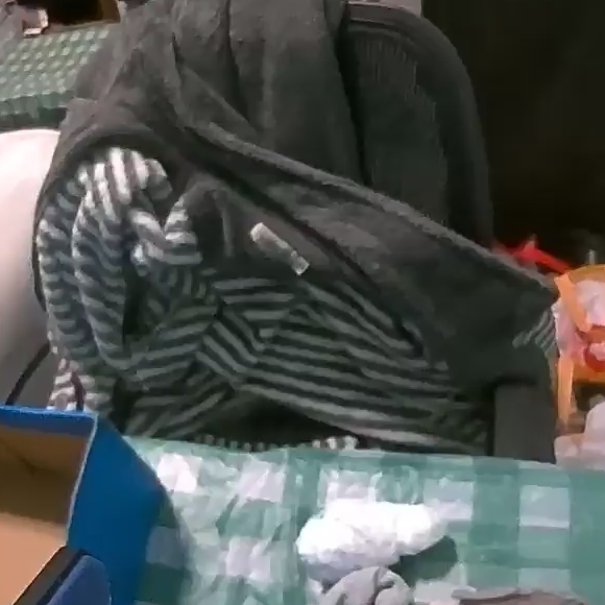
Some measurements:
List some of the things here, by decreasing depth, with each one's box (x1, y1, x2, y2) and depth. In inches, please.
1. striped gray garment: [34, 147, 489, 454]; 25.6 in
2. black chair: [340, 1, 555, 463]; 19.9 in

